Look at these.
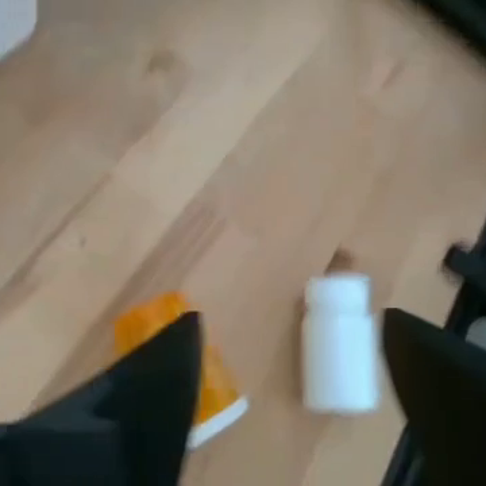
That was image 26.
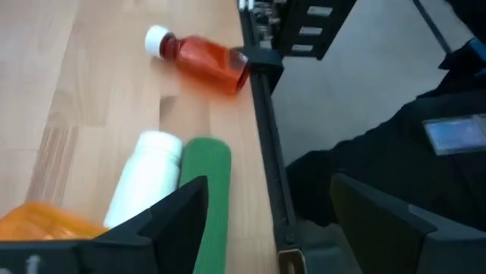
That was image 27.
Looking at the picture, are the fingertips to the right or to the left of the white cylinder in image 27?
right

